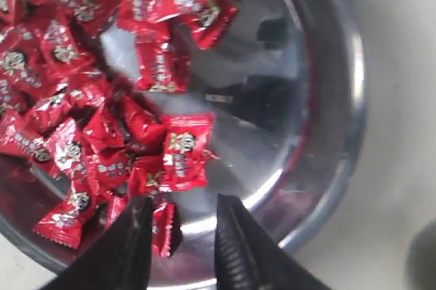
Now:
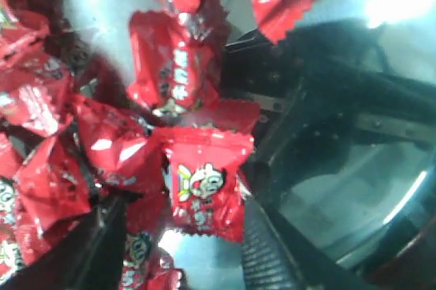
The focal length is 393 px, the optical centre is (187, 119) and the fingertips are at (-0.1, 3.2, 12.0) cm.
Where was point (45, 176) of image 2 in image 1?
[98, 126]
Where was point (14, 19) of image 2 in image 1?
[79, 53]
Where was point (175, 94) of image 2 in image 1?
[159, 78]
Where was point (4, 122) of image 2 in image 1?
[74, 108]
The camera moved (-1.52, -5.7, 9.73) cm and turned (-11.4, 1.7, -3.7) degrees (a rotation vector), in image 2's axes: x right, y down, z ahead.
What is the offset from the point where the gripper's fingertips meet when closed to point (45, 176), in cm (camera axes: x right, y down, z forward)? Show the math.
Same point in image 1: (98, 126)
Lens distortion: small
Corrected for the turn = (98, 126) rotated by (11.4, -1.7, 3.7) degrees = (86, 40)
Shift in y = 40 − 176 = -136 px
Pixels from centre = 40 − 119 = -79 px
Depth = (focal length × move down − pixels from centre × move ahead) / shift = (393 × (-5.7) − (-79) × 9.73) / (-136) = (-2240.1 − (-768.67)) / (-136) = -1471.43 / (-136) = 10.8 cm
Right of the camera = (x − centre x) × depth / focal length = (45 − 187) × 10.8 / 393 = -3.9 cm
Down from the camera = (y − centre y) × depth / focal length = (176 − 119) × 10.8 / 393 = 1.6 cm
Offset = (right, down, depth) − fingertips = (-3.9, 1.6, 10.8) − (-0.1, 3.2, 12.0) = (-3.8, -1.6, -1.2) cm
Between the fingers? no
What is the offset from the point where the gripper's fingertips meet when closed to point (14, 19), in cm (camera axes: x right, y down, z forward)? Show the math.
Same point in image 1: (79, 53)
Lens distortion: small
Corrected for the turn = (79, 53) rotated by (11.4, -1.7, 3.7) degrees = (67, -40)
Shift in y = -40 − 19 = -59 px
Pixels from centre = -40 − 119 = -159 px
Depth = (focal length × move down − pixels from centre × move ahead) / shift = (393 × (-5.7) − (-159) × 9.73) / (-59) = (-2240.1 − (-1547.07)) / (-59) = -693.03 / (-59) = 11.7 cm
Right of the camera = (x − centre x) × depth / focal length = (14 − 187) × 11.7 / 393 = -5.2 cm
Down from the camera = (y − centre y) × depth / focal length = (19 − 119) × 11.7 / 393 = -3.0 cm
Offset = (right, down, depth) − fingertips = (-5.2, -3.0, 11.7) − (-0.1, 3.2, 12.0) = (-5.1, -6.2, -0.3) cm
Between the fingers? no
